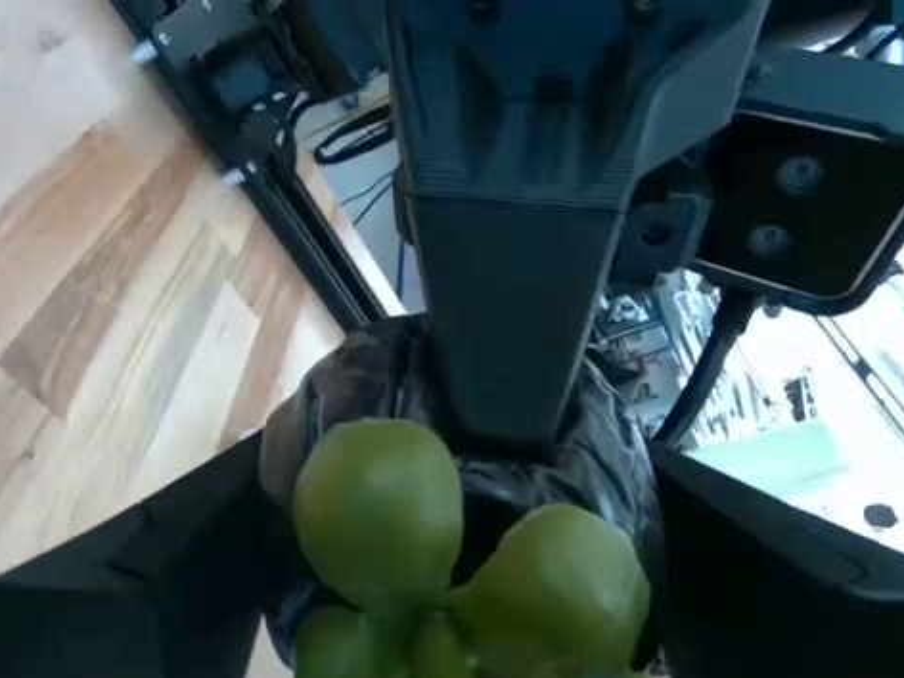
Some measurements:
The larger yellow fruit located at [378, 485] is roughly 2 centimetres across.
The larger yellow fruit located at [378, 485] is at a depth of 7 centimetres.
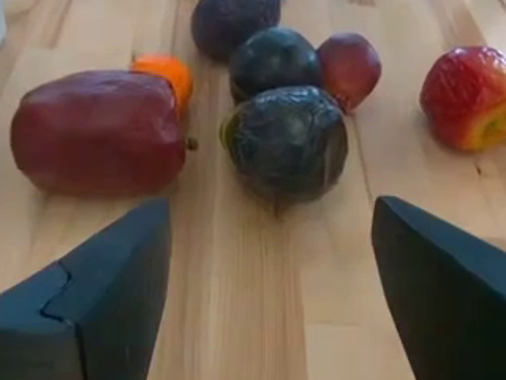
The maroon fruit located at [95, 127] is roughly 8 centimetres across.
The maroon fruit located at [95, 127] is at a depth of 23 centimetres.
